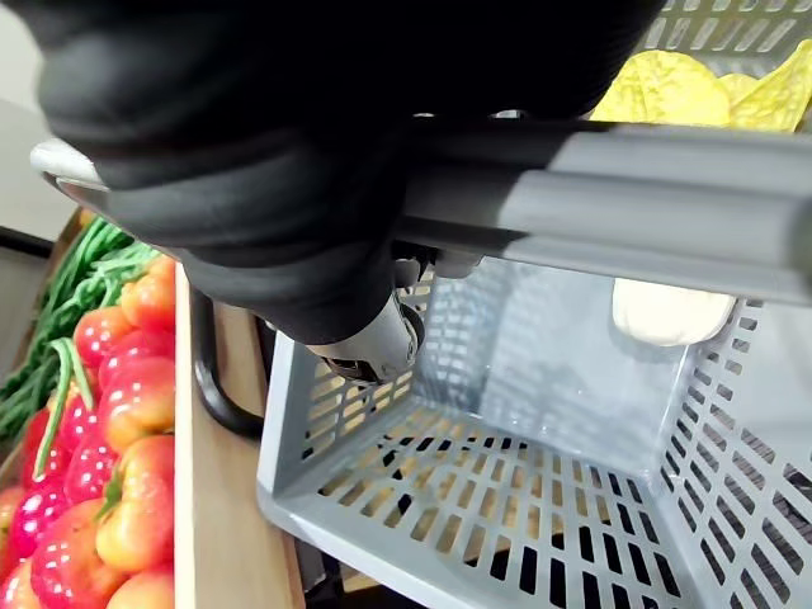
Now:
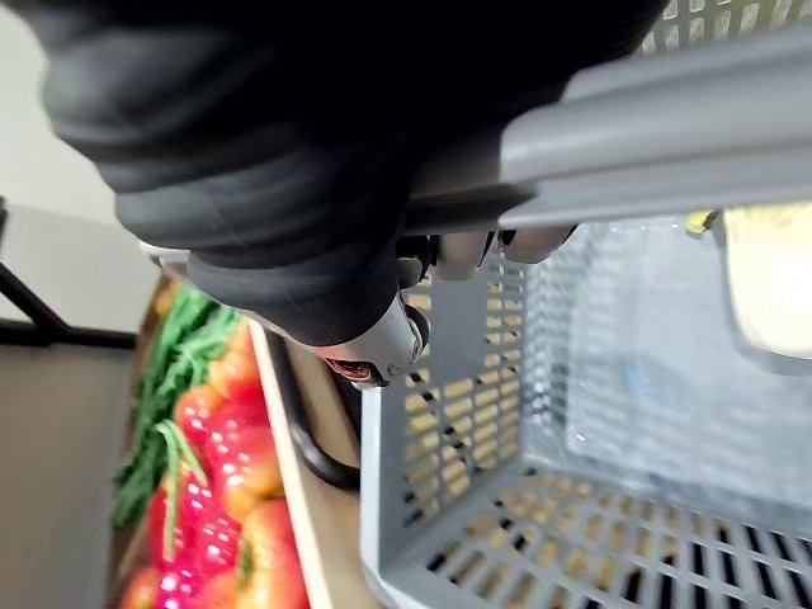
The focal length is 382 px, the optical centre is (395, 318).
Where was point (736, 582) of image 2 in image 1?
[563, 546]
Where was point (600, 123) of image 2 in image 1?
moved
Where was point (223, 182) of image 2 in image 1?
on the gripper
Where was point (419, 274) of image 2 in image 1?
on the gripper
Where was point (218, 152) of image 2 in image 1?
on the gripper
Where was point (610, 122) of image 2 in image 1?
moved
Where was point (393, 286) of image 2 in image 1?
on the gripper
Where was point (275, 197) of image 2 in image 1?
on the gripper
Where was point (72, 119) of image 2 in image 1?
on the gripper
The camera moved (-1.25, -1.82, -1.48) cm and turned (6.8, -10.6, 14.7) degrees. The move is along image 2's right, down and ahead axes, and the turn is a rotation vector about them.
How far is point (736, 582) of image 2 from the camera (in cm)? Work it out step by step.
Match in image 1: (563, 546)
Lens distortion: too large to triangulate
Depth by eye ~ 20.1 cm
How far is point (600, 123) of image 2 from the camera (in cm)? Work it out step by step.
Match in image 1: it moved, so can't triangulate
Depth by eye ~ 5.5 cm
